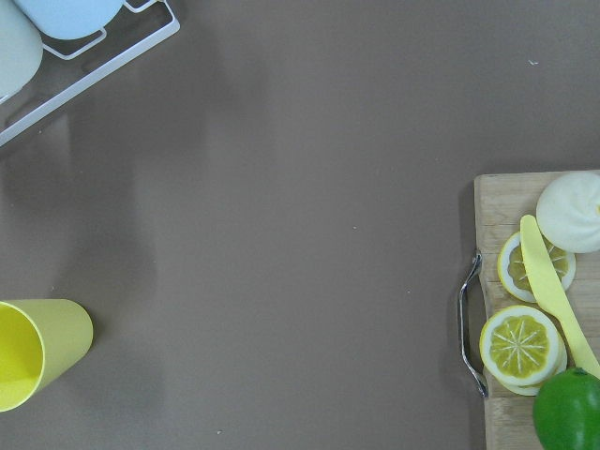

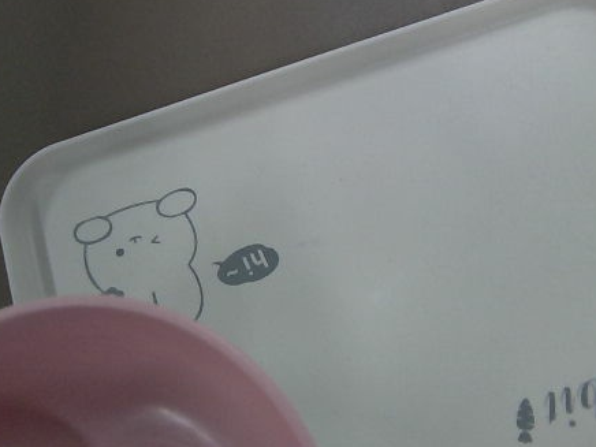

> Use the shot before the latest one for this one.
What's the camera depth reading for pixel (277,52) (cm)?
37.3 centimetres
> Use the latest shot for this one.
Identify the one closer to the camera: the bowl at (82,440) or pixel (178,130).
The bowl at (82,440)
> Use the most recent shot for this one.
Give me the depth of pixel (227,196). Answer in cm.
28.8 centimetres
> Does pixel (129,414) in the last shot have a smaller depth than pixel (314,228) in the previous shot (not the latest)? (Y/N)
Y
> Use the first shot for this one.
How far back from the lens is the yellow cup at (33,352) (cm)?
36.5 centimetres
